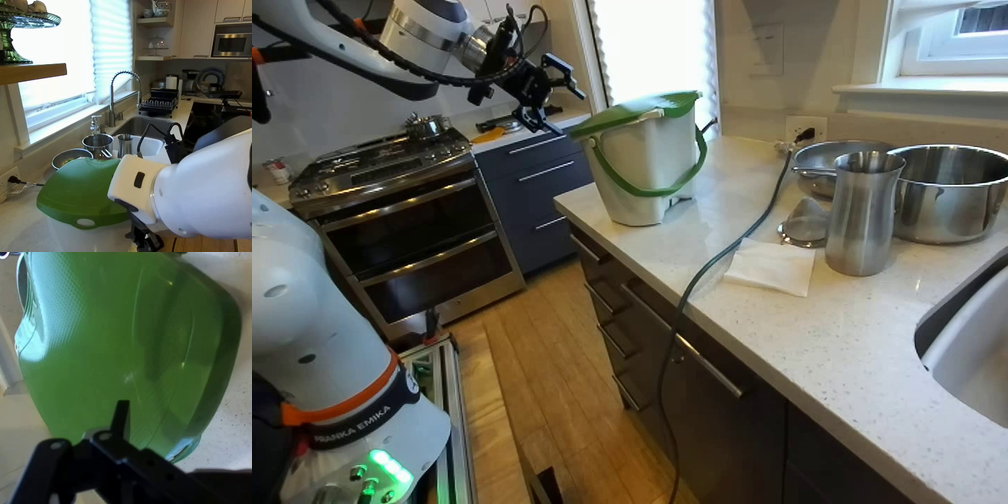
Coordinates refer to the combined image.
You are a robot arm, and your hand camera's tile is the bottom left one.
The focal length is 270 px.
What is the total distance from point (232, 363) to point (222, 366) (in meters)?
0.015

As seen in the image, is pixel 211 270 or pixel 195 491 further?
pixel 211 270

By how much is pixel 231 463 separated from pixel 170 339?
340mm

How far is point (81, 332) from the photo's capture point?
236mm

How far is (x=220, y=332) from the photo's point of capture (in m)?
0.165

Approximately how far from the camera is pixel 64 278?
23.1 centimetres

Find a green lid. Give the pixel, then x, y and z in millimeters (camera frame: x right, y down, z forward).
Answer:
(97,358), at (-24, -17, 233)

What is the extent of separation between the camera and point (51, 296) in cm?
24.7

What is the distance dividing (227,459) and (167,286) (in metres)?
0.367

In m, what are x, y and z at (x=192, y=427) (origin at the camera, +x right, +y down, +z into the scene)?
(0.054, 0.040, 0.211)

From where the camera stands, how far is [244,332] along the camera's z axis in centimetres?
35.9

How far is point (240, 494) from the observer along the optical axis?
3.23 inches

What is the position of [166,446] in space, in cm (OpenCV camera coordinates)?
(3.4, 5.8, 22.3)

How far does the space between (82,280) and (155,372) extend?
0.096 m

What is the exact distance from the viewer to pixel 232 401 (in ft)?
1.339

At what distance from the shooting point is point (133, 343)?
0.670 ft

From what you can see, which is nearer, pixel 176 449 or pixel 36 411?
pixel 176 449

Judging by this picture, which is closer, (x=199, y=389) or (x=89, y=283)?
(x=199, y=389)
